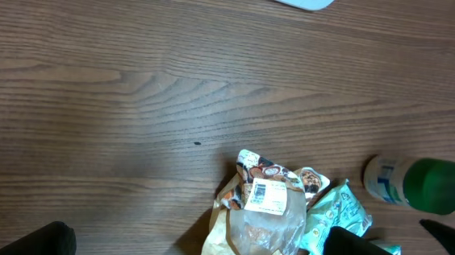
[request] left or right of the gripper, the white label @ (267, 196)?
[reply] right
[request] To center the gripper on the pale green packet @ (337, 210), go left or right?
[reply] right
[request] What is the remaining forward travel for the fingers to reach the bottle @ (409, 181), in mm?
[reply] 193
[request] How far to the left or right of where the gripper is pointing is the bottle @ (409, 181), in mm?
[reply] 257 right
